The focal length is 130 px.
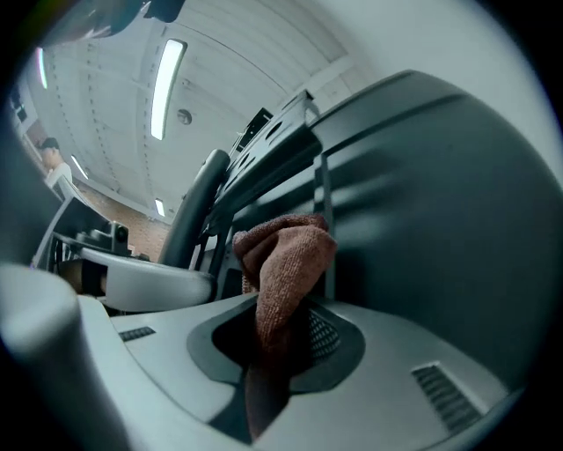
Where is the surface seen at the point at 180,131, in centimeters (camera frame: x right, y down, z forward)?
(-146.9, -137.7, 142.8)

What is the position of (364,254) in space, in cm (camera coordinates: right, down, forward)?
(7.0, 2.4, 10.0)

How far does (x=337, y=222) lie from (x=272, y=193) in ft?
0.540

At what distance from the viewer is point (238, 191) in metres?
0.154

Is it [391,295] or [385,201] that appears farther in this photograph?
[385,201]

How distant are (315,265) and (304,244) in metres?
0.016

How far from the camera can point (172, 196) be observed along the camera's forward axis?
3007 mm

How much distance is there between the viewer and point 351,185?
0.135 m

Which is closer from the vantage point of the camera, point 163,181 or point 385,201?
point 385,201

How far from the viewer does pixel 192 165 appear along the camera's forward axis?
2.043m

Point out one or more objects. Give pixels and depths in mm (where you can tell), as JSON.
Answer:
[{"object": "dark panel", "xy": [421, 203]}, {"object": "cloth", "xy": [287, 259], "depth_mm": 82}]

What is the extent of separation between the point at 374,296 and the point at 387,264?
0.085 ft

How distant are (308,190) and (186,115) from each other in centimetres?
165.2

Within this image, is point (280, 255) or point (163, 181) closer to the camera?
point (280, 255)

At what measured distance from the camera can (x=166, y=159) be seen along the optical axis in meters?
1.895

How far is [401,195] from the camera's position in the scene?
91 millimetres

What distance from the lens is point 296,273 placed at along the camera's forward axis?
0.078m

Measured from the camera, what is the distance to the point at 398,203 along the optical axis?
0.091m
